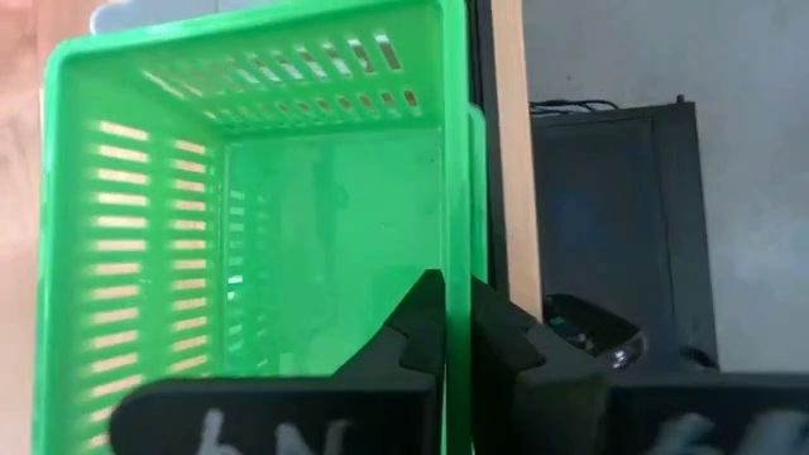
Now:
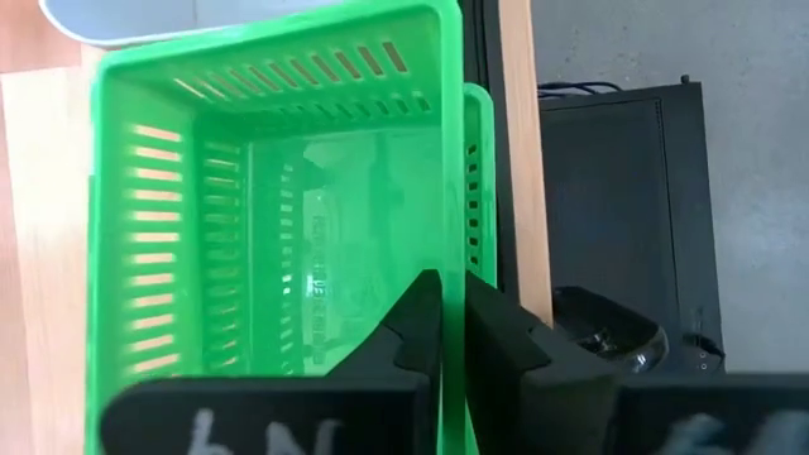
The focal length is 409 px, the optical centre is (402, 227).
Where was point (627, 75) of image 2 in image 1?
[626, 93]
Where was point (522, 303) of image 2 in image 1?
[514, 302]
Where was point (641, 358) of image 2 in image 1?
[619, 355]
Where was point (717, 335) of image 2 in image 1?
[713, 349]
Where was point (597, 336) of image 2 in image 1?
[582, 336]
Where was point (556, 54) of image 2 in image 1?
[557, 72]
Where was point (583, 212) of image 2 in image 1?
[580, 226]
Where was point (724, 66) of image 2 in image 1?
[721, 86]
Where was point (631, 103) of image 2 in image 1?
[627, 121]
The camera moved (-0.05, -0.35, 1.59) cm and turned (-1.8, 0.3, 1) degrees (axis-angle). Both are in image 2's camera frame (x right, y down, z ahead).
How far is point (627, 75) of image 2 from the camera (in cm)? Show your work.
Match in image 1: (626, 93)
Lens distortion: small
Without the rotation = (626, 93) rotated by (1.8, -0.3, -1) degrees = (623, 75)
Parallax in x = 623 − 627 = -4 px, too small to triangulate
Depth ≈ 91.8 cm
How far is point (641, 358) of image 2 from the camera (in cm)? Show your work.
Match in image 1: (619, 355)
Lens distortion: small
Without the rotation = (619, 355) rotated by (1.8, -0.3, -1) degrees = (616, 337)
Parallax in x = 616 − 641 = -25 px
Pixels from centre = 616 − 402 = 214 px
Depth = (focal length × move right − pixels from centre × move ahead) ÷ parallax = (409 × (-0.05) − 214 × 1.59) ÷ (-25) = (-20.45 − 340.26) ÷ (-25) = -360.71 ÷ (-25) = 14.4 cm
